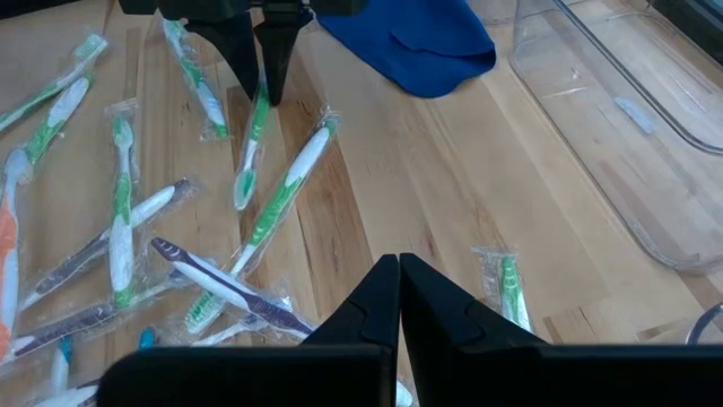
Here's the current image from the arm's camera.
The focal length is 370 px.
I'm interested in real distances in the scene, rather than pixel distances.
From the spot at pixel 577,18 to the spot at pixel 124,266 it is 42 cm.
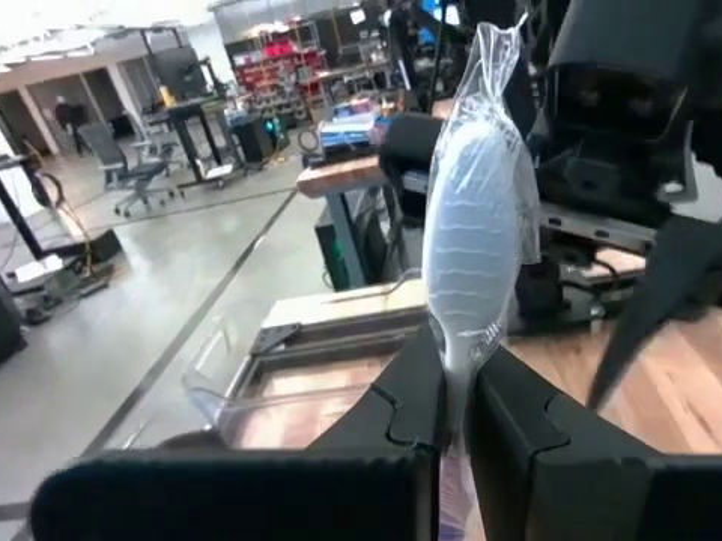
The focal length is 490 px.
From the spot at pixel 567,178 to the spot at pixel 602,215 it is 2 cm.
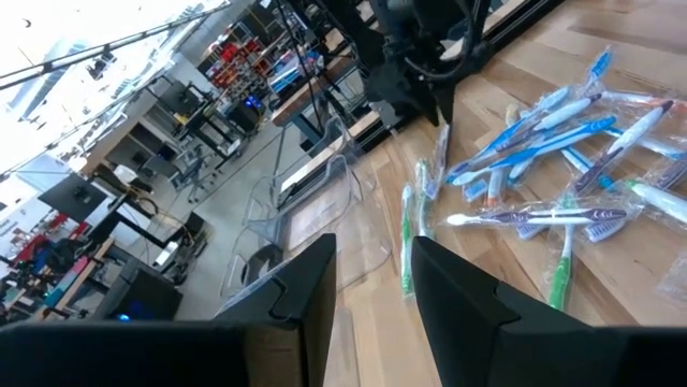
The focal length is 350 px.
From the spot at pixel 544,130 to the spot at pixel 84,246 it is 442 cm.
